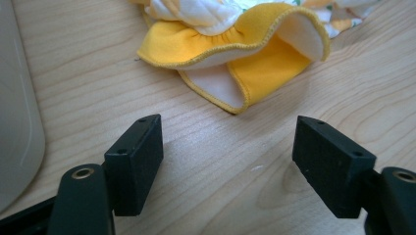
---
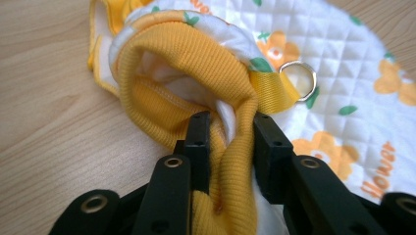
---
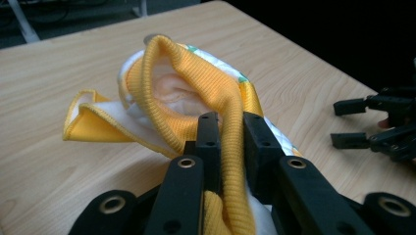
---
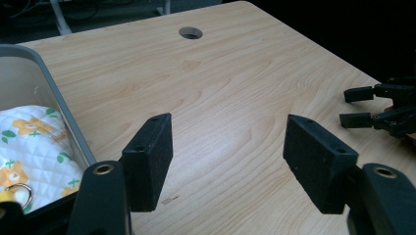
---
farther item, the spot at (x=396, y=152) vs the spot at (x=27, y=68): The spot at (x=396, y=152).
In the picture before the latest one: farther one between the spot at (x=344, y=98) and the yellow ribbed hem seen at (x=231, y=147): The spot at (x=344, y=98).
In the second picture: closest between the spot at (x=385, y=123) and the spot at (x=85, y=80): The spot at (x=385, y=123).
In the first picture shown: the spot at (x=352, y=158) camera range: 6 cm.
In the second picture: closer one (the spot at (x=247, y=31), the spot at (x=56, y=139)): The spot at (x=56, y=139).
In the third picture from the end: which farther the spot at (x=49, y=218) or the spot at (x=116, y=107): The spot at (x=116, y=107).
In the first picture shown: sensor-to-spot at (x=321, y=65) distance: 14 cm.
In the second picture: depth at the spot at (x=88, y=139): 12 cm.
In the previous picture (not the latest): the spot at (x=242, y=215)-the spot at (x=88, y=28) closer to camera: The spot at (x=242, y=215).
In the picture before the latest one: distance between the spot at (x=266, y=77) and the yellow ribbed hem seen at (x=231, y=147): 30 cm.
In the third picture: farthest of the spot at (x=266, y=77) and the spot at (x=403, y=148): The spot at (x=266, y=77).
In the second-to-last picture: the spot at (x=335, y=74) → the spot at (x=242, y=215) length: 42 cm.
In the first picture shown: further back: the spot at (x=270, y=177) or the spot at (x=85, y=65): The spot at (x=85, y=65).
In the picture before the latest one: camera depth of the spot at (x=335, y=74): 40 cm.
